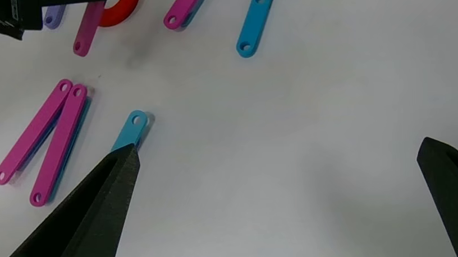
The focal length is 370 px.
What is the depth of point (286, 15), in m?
0.34
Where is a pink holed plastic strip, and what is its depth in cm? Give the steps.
Location: (59, 146)
Endpoints: (37, 206), (82, 84)
Apparent size = √((82 - 37)² + (206 - 84)²) = 130 px
Physical size ≈ 12.9 cm
Depth = focal length × physical size / apparent size = 370 × 12.9 / 130 = 36.7 cm
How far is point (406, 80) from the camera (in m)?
0.29
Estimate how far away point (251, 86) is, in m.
0.33
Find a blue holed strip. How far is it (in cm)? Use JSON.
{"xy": [256, 18], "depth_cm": 33.9}
